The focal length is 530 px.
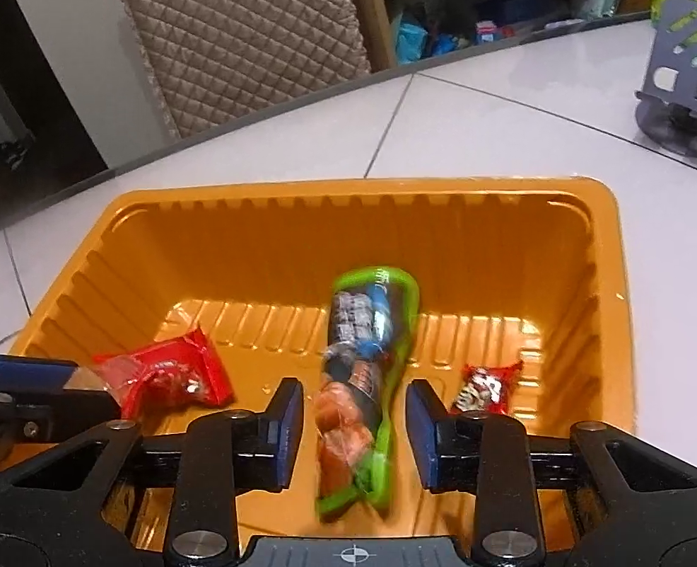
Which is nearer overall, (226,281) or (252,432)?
(252,432)

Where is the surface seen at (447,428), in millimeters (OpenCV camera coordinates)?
(20, 29, 102)

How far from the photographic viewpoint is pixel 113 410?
0.169 meters

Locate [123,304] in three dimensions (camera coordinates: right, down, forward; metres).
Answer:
(-0.130, 0.013, 0.287)

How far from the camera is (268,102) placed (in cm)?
102.7

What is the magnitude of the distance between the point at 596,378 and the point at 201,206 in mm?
211

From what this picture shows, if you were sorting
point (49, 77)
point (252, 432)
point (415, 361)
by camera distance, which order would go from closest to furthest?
1. point (252, 432)
2. point (415, 361)
3. point (49, 77)

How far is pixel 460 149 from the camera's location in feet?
1.171

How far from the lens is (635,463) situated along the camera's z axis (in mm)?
77

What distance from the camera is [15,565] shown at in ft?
0.154

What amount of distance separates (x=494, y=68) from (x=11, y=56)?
2.963 m

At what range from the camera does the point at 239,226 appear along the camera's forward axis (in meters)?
0.273

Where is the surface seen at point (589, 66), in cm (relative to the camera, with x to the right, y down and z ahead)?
(20.8, -18.5, 39.4)

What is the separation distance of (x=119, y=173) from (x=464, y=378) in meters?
0.389

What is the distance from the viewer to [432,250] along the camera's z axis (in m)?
0.245

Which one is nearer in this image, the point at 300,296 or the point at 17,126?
the point at 300,296

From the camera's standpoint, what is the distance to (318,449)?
0.708 ft

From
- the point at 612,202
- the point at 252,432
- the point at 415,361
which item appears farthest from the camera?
the point at 415,361

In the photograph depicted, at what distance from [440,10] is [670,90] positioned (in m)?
0.938

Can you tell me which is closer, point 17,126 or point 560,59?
point 560,59

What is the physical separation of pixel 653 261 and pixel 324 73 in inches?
34.44

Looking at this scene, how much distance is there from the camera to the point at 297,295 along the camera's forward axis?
0.948ft

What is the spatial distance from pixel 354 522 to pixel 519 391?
0.092 m
